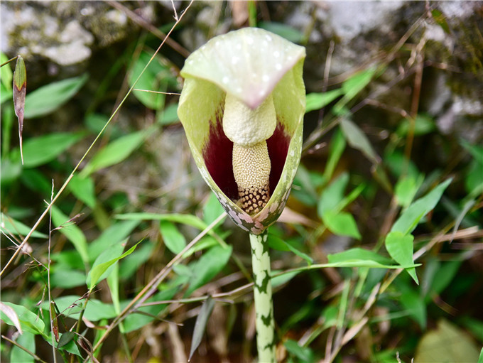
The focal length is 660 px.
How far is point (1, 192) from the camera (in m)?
0.586
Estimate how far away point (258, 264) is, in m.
0.458
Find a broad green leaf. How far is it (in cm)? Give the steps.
Position in the image: (46, 148)
Edges: (18, 159), (82, 133)
Span in the image = sqrt((82 - 18)**2 + (159 - 133)**2) = 69 px
Physical span ~ 6.3 cm
Distance from the camera = focal length * physical span / span in the image = 660 * 6.3 / 69 = 60.3 cm
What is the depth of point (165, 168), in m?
0.690
